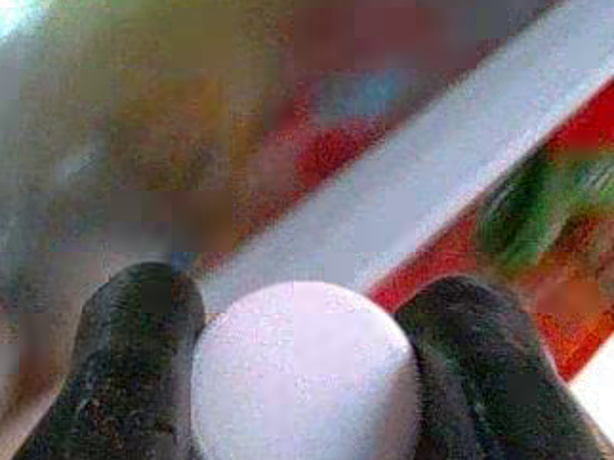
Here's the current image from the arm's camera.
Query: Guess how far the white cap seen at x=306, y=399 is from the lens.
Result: 0.09 meters.
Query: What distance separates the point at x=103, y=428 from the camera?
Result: 0.06 meters.
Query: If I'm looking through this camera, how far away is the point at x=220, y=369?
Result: 0.09 meters.
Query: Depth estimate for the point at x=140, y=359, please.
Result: 0.08 meters.
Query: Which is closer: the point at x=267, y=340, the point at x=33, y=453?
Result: The point at x=33, y=453.
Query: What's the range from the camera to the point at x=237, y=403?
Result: 0.09 meters.
